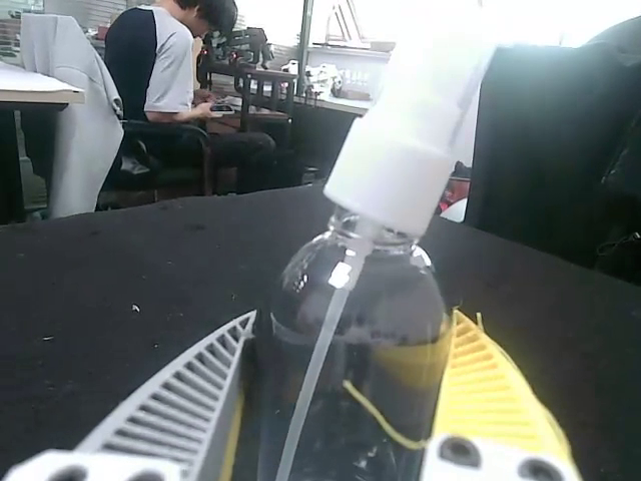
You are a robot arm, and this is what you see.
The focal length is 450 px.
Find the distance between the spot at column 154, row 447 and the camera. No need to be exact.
3 inches

